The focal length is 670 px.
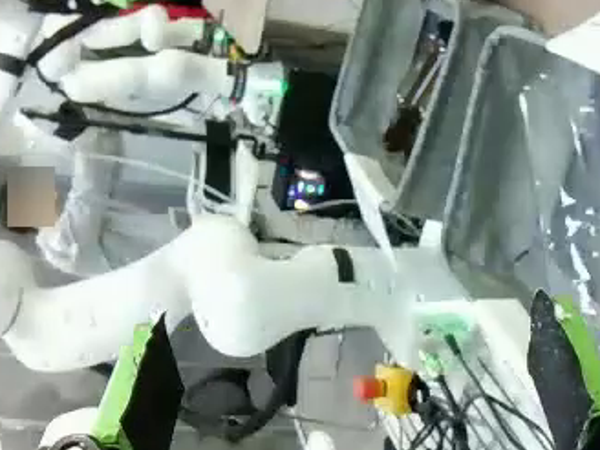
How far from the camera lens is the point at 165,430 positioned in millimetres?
137

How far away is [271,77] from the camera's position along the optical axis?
1.567m

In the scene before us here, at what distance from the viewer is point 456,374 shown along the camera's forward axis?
2.774 feet

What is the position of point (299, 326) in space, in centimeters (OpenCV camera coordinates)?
(-0.1, 11.7, 76.2)

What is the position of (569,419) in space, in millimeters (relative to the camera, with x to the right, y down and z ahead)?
(52, 38, 119)

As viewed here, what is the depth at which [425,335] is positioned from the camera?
844 mm

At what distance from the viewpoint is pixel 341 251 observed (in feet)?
2.618

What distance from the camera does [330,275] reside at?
77.2 centimetres

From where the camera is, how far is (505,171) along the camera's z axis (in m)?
0.534

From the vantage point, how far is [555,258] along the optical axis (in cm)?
50.1

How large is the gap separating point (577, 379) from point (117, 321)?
27.22 inches

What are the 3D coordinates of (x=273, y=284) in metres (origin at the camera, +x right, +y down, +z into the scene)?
(-0.029, 0.066, 0.739)

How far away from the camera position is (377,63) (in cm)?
73.1
